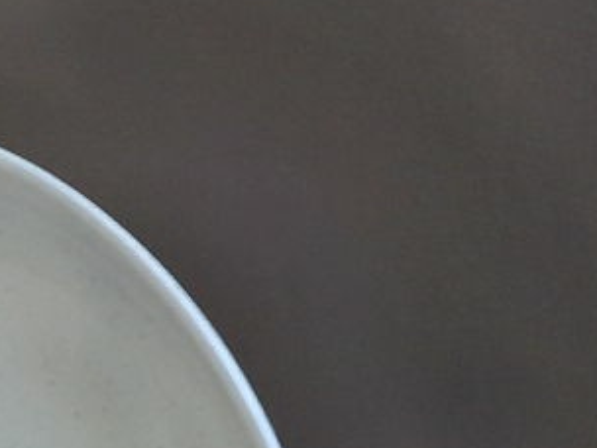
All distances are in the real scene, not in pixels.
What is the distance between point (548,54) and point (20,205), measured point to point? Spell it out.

One hundred five millimetres.

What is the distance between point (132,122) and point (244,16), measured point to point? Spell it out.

Thirty-four millimetres.

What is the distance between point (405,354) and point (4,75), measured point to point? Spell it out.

One hundred ten millimetres.

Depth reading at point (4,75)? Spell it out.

Two hundred five millimetres.

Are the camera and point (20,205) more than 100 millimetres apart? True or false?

True.

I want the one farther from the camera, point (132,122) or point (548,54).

Point (132,122).

